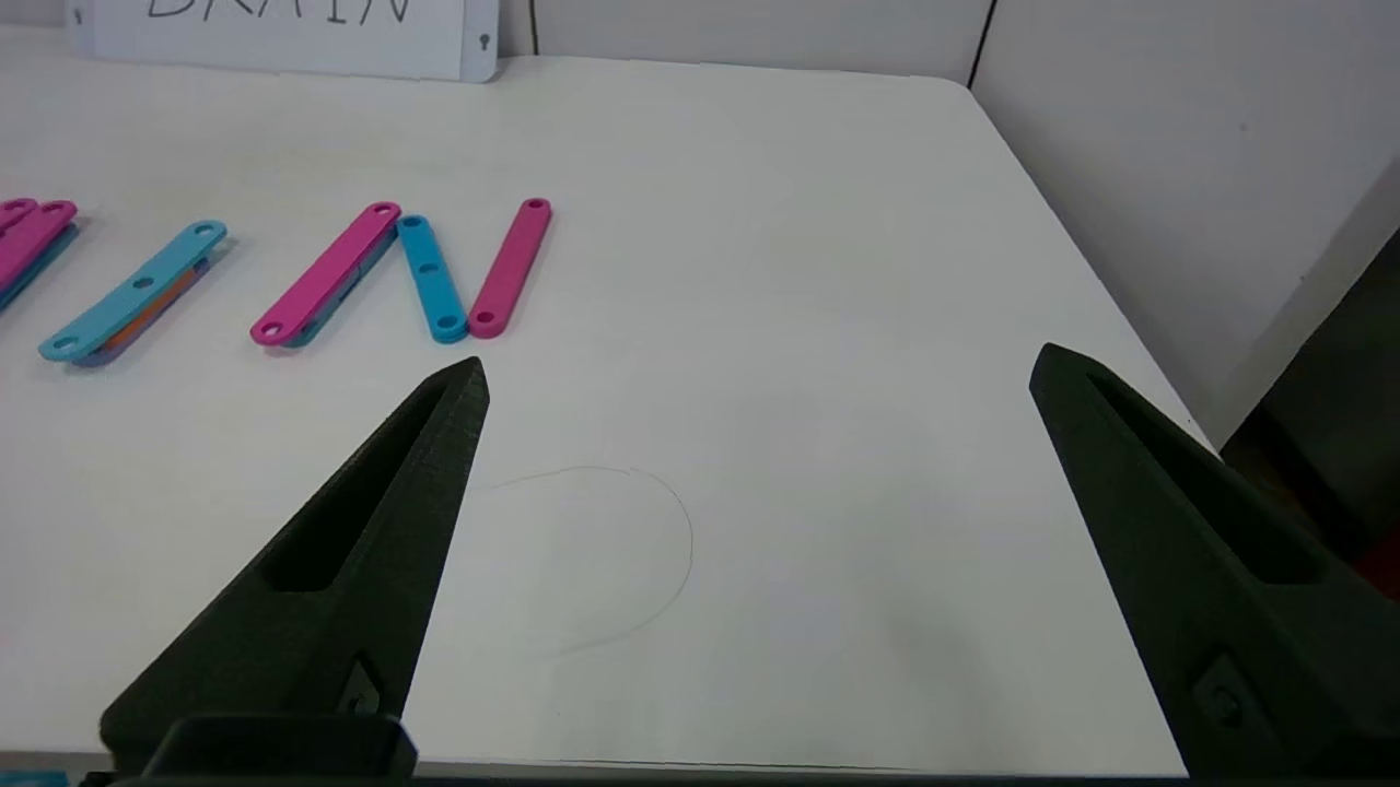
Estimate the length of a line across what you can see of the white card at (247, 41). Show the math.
True span: about 34.5 cm
Opposite edges: (72, 41), (497, 41)
Span in pixels = 497 - 72 = 425 px
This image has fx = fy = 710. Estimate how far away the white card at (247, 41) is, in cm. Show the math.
Distance = focal length * true span / span in pixels = 710 * 34.5 / 425 = 57.6 cm
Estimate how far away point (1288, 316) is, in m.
0.351
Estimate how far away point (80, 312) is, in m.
0.349
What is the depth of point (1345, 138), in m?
0.317
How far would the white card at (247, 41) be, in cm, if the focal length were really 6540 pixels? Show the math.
Distance = focal length * true span / span in pixels = 6540 * 34.5 / 425 = 530.9 cm
